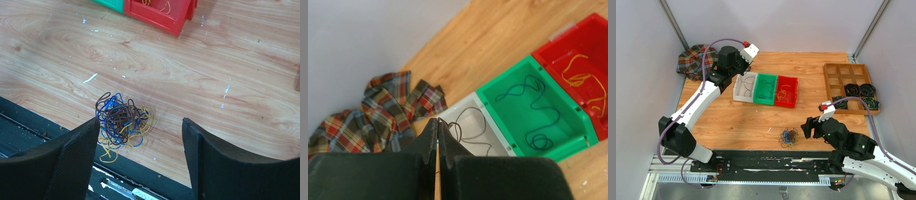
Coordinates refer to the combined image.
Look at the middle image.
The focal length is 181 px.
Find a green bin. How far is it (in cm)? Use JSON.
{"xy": [504, 77], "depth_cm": 34.1}
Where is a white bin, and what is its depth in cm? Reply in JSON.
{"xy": [468, 101], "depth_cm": 35.8}
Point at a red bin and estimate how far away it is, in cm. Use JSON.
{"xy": [567, 37], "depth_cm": 31.8}
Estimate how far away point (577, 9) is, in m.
0.39
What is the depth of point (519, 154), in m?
0.30
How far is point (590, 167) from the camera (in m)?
0.31
